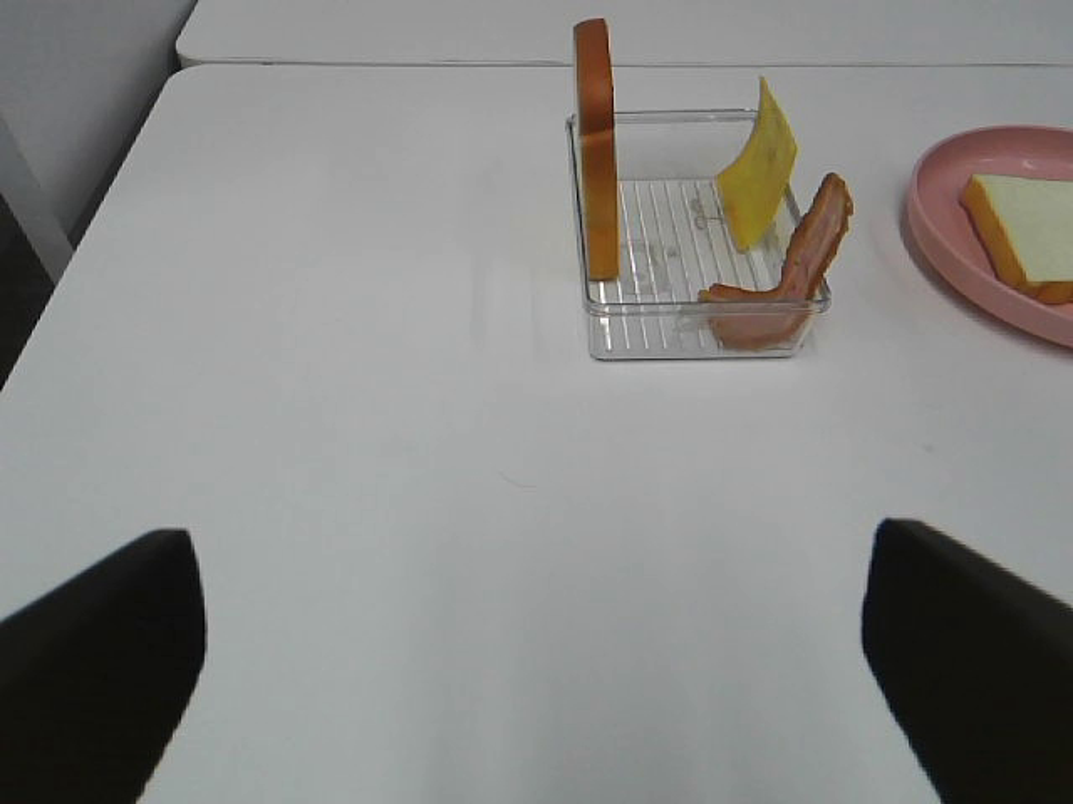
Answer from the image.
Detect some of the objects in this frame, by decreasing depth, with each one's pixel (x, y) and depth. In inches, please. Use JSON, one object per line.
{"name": "clear plastic basket", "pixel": [676, 243], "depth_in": 21.5}
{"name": "pink plate", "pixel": [944, 233], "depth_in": 21.4}
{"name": "bread slice", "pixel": [1025, 225], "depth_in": 20.5}
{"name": "bread slice", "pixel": [592, 47], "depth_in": 18.0}

